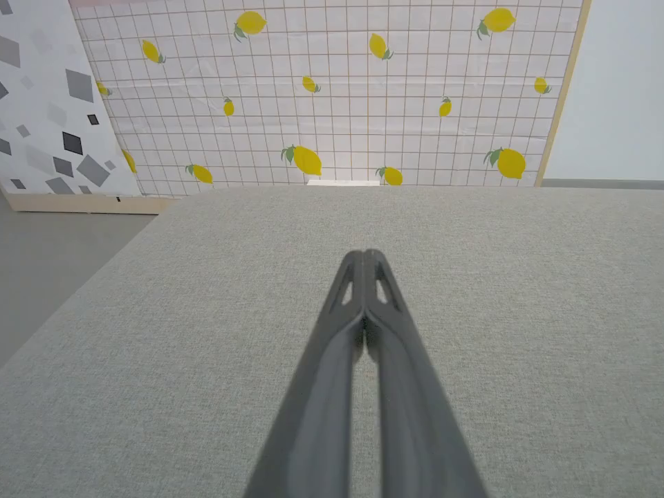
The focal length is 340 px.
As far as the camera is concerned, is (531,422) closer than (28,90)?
Yes

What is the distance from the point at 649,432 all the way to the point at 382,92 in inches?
33.74

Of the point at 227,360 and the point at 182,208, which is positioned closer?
the point at 227,360

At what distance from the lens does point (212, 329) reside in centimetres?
28.8

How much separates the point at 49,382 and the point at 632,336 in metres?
0.45

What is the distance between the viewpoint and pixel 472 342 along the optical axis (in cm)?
24.9

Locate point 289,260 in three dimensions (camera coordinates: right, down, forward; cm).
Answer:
(-4.3, 1.1, 34.9)

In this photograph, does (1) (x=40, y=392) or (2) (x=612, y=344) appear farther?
(1) (x=40, y=392)

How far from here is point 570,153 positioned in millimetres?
1028

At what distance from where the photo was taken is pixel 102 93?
0.96 meters

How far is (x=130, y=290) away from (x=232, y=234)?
0.388 feet

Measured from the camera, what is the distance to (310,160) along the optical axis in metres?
1.01

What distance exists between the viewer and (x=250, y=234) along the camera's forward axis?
39.9 centimetres

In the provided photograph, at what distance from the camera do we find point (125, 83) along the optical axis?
0.94 m

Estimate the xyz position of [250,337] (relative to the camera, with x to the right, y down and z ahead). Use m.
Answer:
(-0.065, 0.071, 0.276)

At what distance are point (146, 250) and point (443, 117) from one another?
2.578ft

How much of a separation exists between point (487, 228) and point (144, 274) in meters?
0.38

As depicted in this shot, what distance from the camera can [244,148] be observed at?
101.2 centimetres

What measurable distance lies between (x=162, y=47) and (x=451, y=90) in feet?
2.48

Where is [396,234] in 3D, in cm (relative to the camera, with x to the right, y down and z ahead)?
(7.2, -1.6, 36.8)

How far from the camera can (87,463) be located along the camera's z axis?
217 millimetres

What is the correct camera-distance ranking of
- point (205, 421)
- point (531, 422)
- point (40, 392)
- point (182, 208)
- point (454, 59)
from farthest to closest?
1. point (454, 59)
2. point (182, 208)
3. point (40, 392)
4. point (205, 421)
5. point (531, 422)

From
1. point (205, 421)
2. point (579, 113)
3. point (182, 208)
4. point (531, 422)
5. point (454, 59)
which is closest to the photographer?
point (531, 422)
